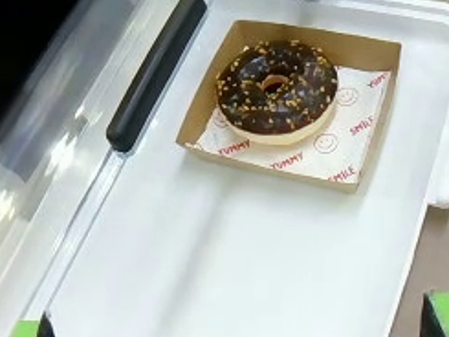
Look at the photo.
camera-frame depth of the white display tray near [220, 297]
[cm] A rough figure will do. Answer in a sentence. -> Measured from the camera, the white display tray near [220, 297] is 44 cm away.
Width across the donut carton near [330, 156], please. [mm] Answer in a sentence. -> From the image, the width of the donut carton near [330, 156] is estimated at 149 mm.
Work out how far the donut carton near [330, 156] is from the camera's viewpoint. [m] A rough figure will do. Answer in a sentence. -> The z-distance from the camera to the donut carton near [330, 156] is 0.48 m.
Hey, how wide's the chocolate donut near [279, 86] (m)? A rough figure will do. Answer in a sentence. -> The chocolate donut near [279, 86] measures 0.09 m across.
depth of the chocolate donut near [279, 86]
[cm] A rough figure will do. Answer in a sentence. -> The distance from the camera to the chocolate donut near [279, 86] is 50 cm.
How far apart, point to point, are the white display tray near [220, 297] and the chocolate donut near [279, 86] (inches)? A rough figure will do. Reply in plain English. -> Straight-line distance, the white display tray near [220, 297] to the chocolate donut near [279, 86]: 6 in.
